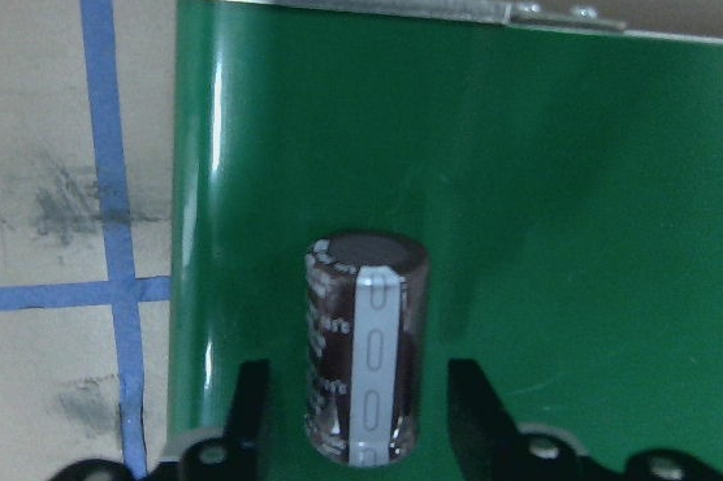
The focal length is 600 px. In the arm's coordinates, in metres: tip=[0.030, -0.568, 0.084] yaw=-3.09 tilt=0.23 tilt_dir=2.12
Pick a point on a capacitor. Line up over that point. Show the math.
Capacitor: at (366, 277)
Where the gripper would land: (356, 394)
Gap right in the picture ≈ -0.001 m
Gap up in the picture ≈ 0.043 m
Picture right, in the arm's axes = (cos(yaw), sin(yaw)) = (cos(-3.09), sin(-3.09)) = (-0.999, -0.052)
Picture up, in the arm's axes = (-sin(yaw), cos(yaw)) = (0.052, -0.999)
Move = gap right × picture right + gap up × picture up = -0.001 × (-0.999, -0.052) + 0.043 × (0.052, -0.999) = (0.003, -0.043) m
Target = tip + move = (0.030, -0.568) + (0.003, -0.043) = (0.033, -0.611) m
Length of the move = √(0.003² + (-0.043)²) = 0.043 m
Lined up before the move (within 0.02 m)? 0.043 ≥ 0.02, so no
